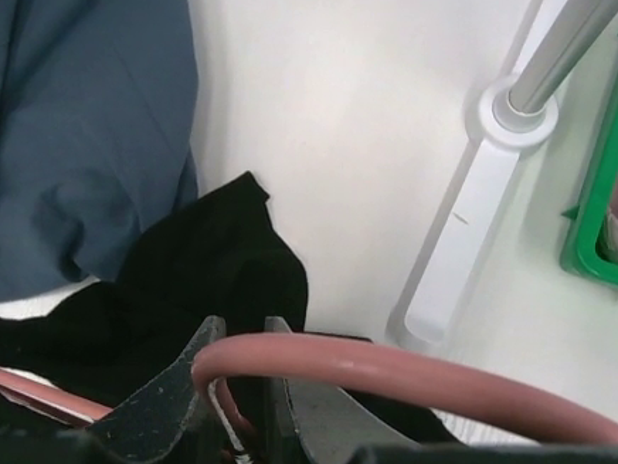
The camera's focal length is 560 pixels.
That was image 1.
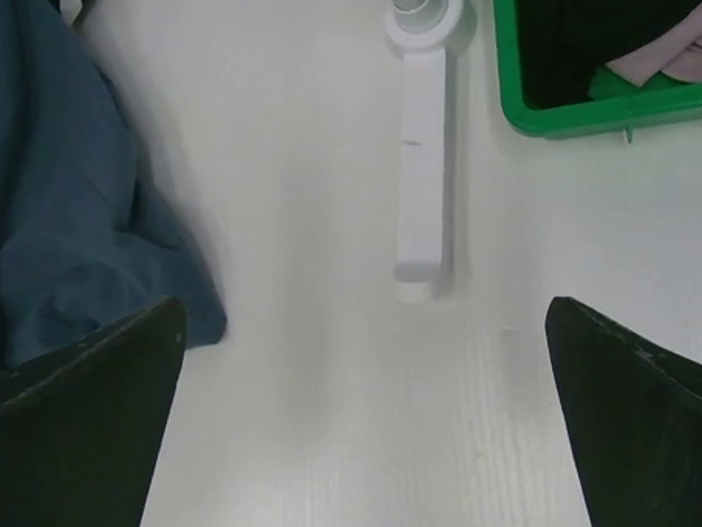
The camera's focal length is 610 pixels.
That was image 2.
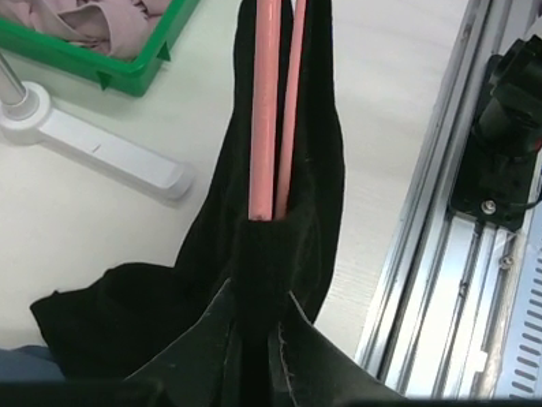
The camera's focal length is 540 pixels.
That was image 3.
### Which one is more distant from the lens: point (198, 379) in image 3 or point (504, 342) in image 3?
point (504, 342) in image 3

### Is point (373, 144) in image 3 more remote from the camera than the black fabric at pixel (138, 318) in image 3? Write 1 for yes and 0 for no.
1

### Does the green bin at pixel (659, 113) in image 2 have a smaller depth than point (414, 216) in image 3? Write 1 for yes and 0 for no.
1

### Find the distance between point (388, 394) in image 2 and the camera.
378 millimeters

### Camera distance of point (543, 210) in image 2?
356 millimeters

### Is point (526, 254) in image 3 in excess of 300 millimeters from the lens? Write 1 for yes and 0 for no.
1

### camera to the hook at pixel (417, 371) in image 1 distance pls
73 millimeters

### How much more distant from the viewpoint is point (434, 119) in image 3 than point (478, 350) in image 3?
103 millimeters

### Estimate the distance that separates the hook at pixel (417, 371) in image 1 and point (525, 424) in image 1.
14 millimeters

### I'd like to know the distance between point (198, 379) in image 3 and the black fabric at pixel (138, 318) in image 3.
362 millimeters

